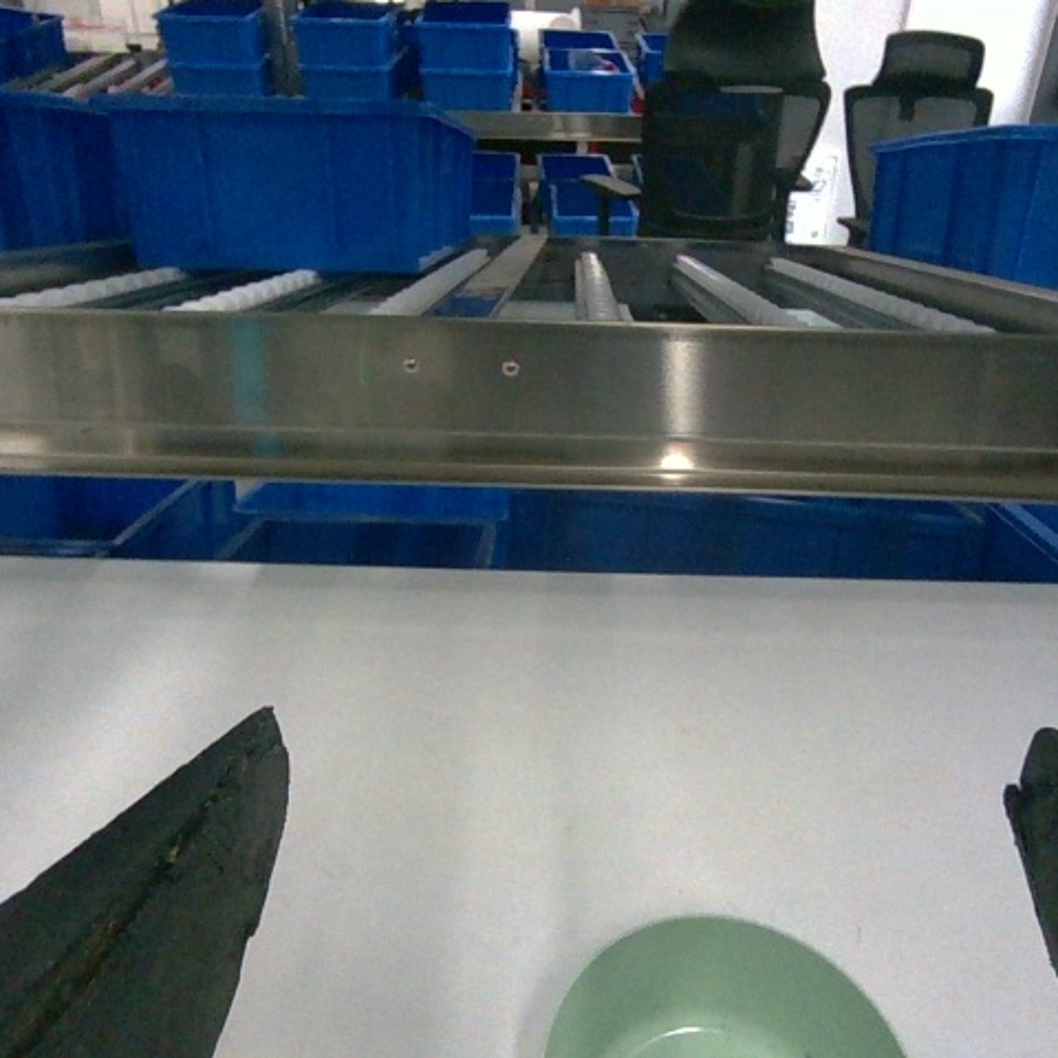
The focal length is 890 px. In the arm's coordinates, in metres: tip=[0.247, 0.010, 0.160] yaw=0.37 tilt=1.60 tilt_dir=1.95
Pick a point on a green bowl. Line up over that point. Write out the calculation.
Green bowl: pixel (726, 999)
Where the gripper would land: below the picture
Error right in the picture: about 0.050 m
Error up in the picture: about 0.137 m
Picture right, in the arm's axes = (cos(yaw), sin(yaw)) = (cos(0.37), sin(0.37)) = (0.932, 0.362)
Picture up, in the arm's axes = (-sin(yaw), cos(yaw)) = (-0.362, 0.932)
Move = error right * picture right + error up * picture up = 0.050 * (0.932, 0.362) + 0.137 * (-0.362, 0.932) = (-0.003, 0.146) m
New position = tip + move = (0.247, 0.010) + (-0.003, 0.146) = (0.244, 0.156) m
Distance to move = sqrt((-0.003)^2 + 0.146^2) = 0.146 m
Lined up to begin with (within 0.02 m)? 0.146 >= 0.02, so no
